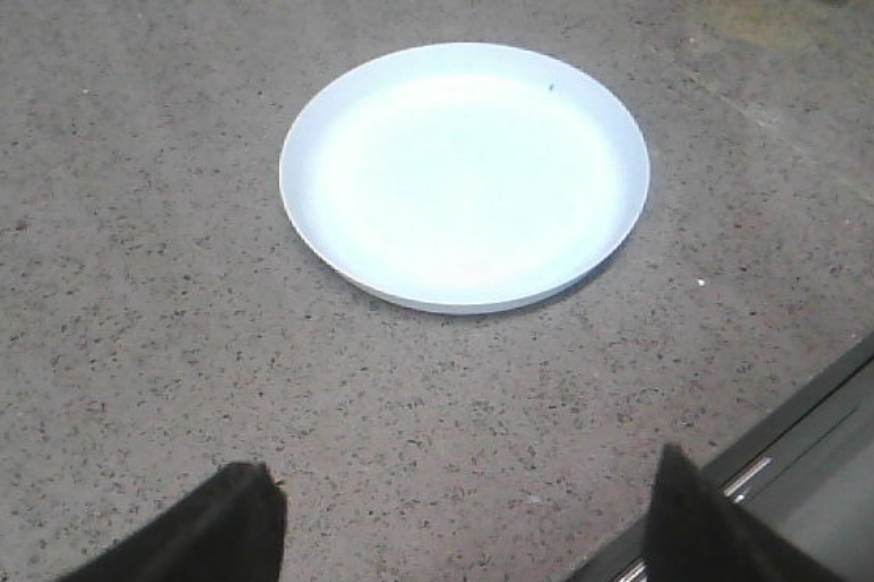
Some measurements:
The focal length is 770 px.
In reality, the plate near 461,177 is 181 mm wide.
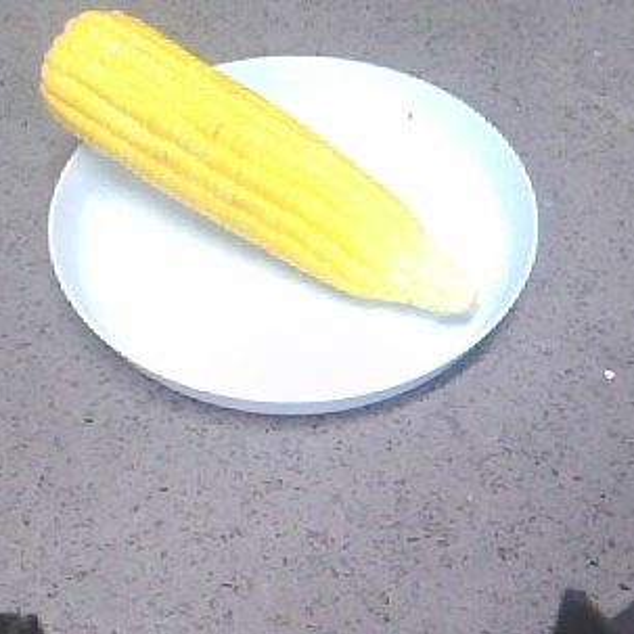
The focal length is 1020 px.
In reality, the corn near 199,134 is 44 mm wide.
